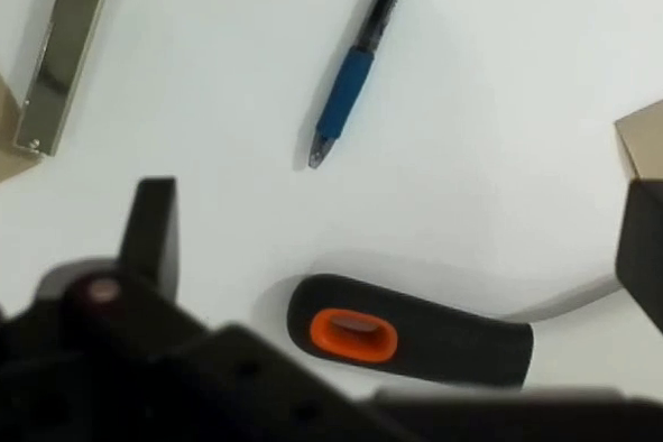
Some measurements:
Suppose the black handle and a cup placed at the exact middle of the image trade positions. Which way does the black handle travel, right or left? Left
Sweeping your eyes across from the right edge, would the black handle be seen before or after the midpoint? Before
